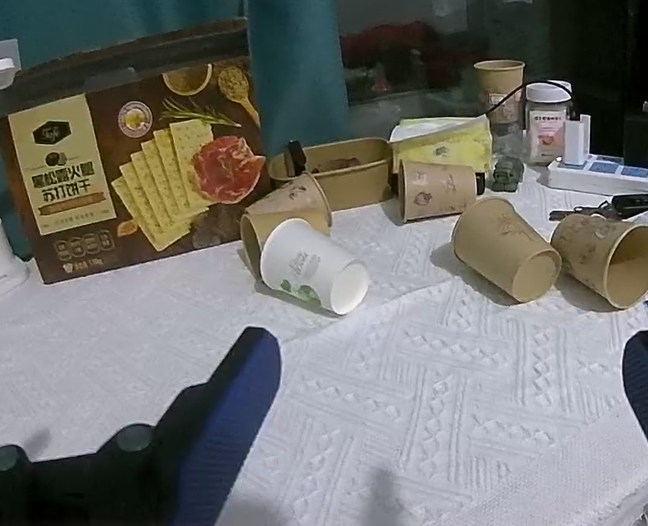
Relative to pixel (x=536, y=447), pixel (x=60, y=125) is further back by twenty-three centimetres.
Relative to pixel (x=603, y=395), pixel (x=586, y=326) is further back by six centimetres.
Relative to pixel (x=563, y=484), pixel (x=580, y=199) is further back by thirty centimetres.
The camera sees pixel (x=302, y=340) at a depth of forty-three centimetres.
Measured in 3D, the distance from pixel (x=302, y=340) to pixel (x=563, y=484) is twenty-four centimetres.
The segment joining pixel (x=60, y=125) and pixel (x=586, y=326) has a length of fifty-seven centimetres.
